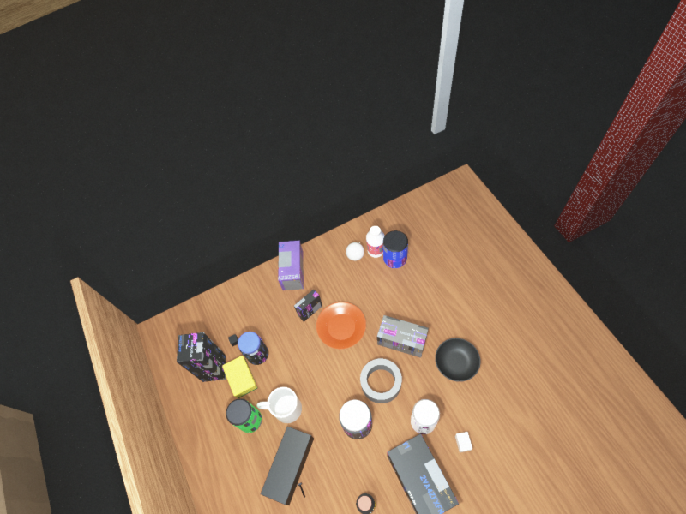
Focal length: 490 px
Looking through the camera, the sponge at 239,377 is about 4 ft away.
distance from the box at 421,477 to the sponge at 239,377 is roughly 2 ft
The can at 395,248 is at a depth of 5 ft.
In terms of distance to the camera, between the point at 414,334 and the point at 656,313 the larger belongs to the point at 656,313.
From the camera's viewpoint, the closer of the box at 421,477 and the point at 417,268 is the box at 421,477.
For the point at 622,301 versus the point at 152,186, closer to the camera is the point at 622,301.
